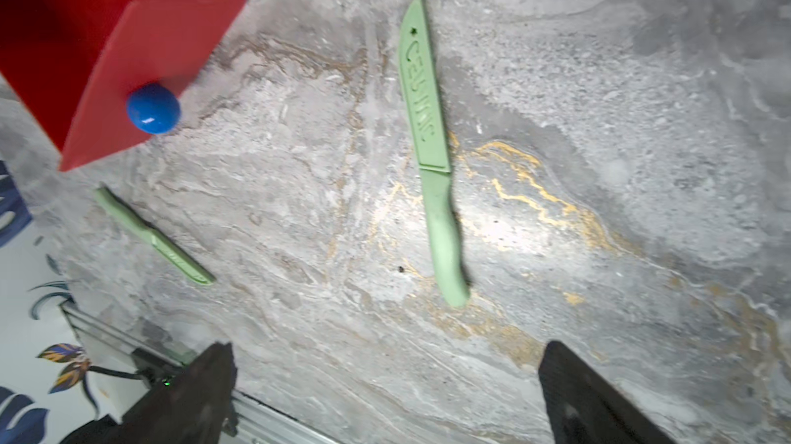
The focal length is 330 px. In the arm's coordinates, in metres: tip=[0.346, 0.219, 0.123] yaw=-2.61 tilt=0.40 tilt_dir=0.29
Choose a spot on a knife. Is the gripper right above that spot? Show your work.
Knife: at (418, 78)
Where the gripper would land: (467, 195)
Gap right in the picture ~ -0.030 m
Gap up in the picture ~ 0.062 m
Picture right, in the arm's axes = (cos(yaw), sin(yaw)) = (cos(-2.61), sin(-2.61)) = (-0.862, -0.507)
Picture up, in the arm's axes = (-sin(yaw), cos(yaw)) = (0.507, -0.862)
Move = gap right * picture right + gap up * picture up = -0.030 * (-0.862, -0.507) + 0.062 * (0.507, -0.862) = (0.057, -0.038) m
Target = tip + move = (0.346, 0.219) + (0.057, -0.038) = (0.403, 0.181) m
Distance to move = sqrt(0.057**2 + (-0.038)**2) = 0.069 m
Lined up (within 0.02 m)? 0.069 >= 0.02, so no
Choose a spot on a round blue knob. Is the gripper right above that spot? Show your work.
Round blue knob: at (151, 102)
Where the gripper would land: (467, 195)
Gap right in the picture ~ -0.200 m
Gap up in the picture ~ 0.043 m
Picture right, in the arm's axes = (cos(yaw), sin(yaw)) = (cos(-2.61), sin(-2.61)) = (-0.862, -0.507)
Picture up, in the arm's axes = (-sin(yaw), cos(yaw)) = (0.507, -0.862)
Move = gap right * picture right + gap up * picture up = -0.200 * (-0.862, -0.507) + 0.043 * (0.507, -0.862) = (0.194, 0.064) m
Target = tip + move = (0.346, 0.219) + (0.194, 0.064) = (0.540, 0.283) m
Distance to move = sqrt(0.194**2 + 0.064**2) = 0.204 m
Lined up (within 0.02 m)? 0.204 >= 0.02, so no
